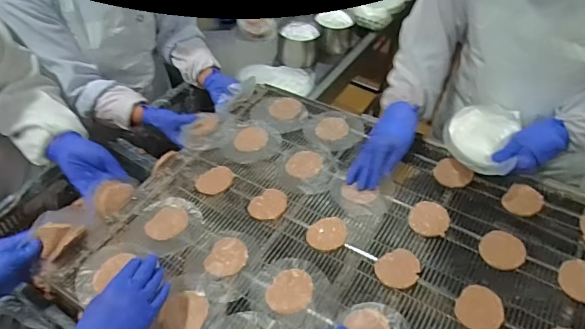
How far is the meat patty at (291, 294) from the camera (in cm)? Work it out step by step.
Opposite edges: (265, 291), (313, 291)
Real size: about 7.2 cm
Size in the image = 313 - 265 = 48 px
Focal length: about 440 px
Depth = focal length * real size / size in the image = 440 * 7.2 / 48 = 66.0 cm
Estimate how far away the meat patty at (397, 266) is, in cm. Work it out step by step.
Opposite edges: (373, 268), (421, 268)
Real size: about 7.3 cm
Size in the image = 421 - 373 = 48 px
Depth = focal length * real size / size in the image = 440 * 7.3 / 48 = 66.9 cm
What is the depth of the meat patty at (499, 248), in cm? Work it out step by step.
Opposite edges: (478, 251), (526, 251)
Real size: about 7.7 cm
Size in the image = 526 - 478 = 48 px
Depth = focal length * real size / size in the image = 440 * 7.7 / 48 = 70.6 cm
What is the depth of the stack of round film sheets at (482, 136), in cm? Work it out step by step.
Opposite edges: (444, 129), (520, 129)
Real size: about 13.5 cm
Size in the image = 520 - 444 = 76 px
Depth = focal length * real size / size in the image = 440 * 13.5 / 76 = 78.2 cm
